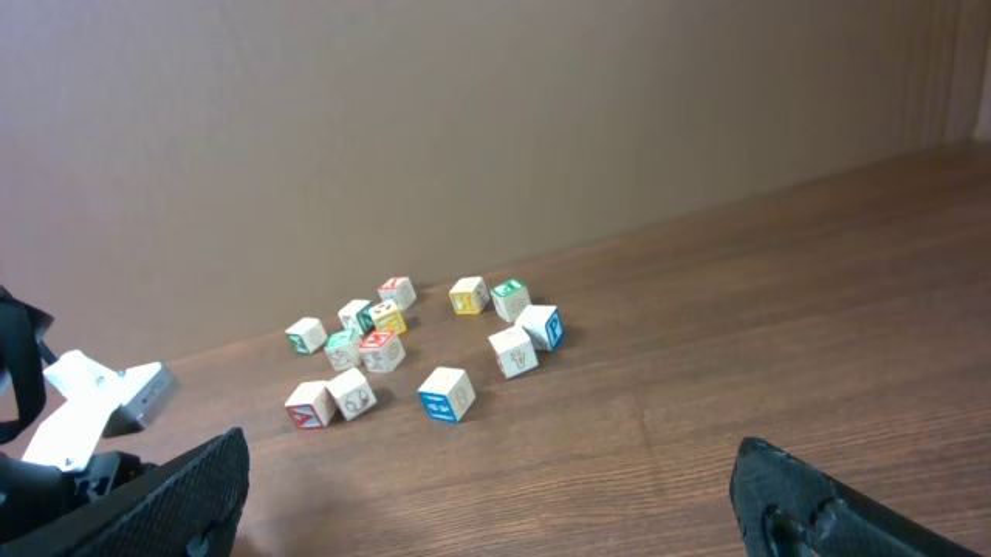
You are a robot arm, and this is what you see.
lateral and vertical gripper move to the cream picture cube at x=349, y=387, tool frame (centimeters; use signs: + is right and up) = -12.5, -19.8
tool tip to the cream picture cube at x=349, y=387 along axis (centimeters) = 28.4
